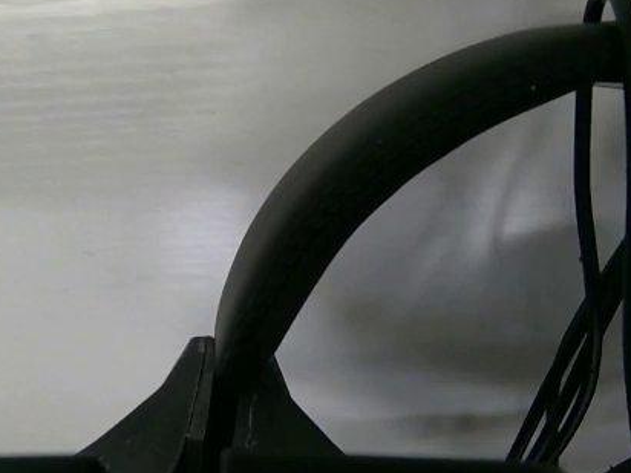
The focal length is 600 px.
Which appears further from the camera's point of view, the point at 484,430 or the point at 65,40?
the point at 484,430

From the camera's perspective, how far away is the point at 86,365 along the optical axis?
0.215 metres

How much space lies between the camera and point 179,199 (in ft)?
0.628

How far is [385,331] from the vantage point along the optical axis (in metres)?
0.214

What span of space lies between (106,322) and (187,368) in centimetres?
10.0

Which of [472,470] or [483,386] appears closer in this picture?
[472,470]

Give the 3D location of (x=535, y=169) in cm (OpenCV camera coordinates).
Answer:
(6.7, -2.0, 19.3)

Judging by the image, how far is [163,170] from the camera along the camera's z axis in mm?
188

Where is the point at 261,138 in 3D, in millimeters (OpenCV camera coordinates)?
(-17, -30, 185)

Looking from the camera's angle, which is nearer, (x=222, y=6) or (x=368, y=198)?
(x=368, y=198)

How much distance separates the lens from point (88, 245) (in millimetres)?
196

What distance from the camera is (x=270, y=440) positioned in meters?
0.083

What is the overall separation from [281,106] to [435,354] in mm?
104

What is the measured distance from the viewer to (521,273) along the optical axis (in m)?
0.208

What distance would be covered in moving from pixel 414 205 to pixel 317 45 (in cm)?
5.8

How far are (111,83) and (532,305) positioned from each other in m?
0.156

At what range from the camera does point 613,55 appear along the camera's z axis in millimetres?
109

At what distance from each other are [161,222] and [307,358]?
7.2 centimetres

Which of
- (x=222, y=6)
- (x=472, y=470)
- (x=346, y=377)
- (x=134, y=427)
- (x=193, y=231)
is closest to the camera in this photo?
(x=472, y=470)

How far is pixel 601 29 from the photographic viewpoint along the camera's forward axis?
0.109m

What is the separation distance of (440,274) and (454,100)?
0.110m

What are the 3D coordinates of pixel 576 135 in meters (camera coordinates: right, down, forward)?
(0.072, -0.028, 0.178)

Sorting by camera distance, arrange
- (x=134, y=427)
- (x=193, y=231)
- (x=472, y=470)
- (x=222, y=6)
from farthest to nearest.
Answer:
(x=193, y=231), (x=222, y=6), (x=134, y=427), (x=472, y=470)
